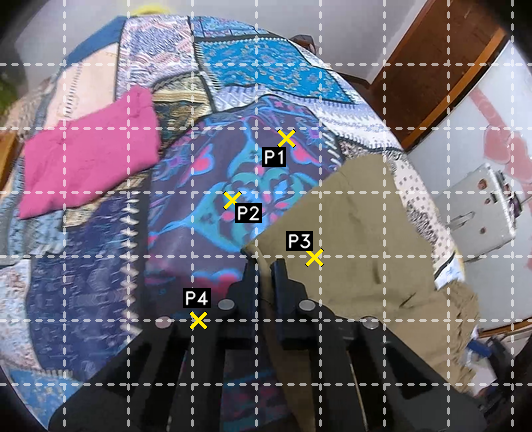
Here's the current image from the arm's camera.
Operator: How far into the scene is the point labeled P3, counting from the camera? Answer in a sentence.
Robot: The distance between the lens and the point labeled P3 is 119 mm.
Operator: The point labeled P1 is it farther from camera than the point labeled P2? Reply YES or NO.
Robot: YES
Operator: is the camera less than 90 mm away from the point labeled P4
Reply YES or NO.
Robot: YES
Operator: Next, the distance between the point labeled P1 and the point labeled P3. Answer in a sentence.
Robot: The vector from the point labeled P1 to the point labeled P3 has a length of 111 mm.
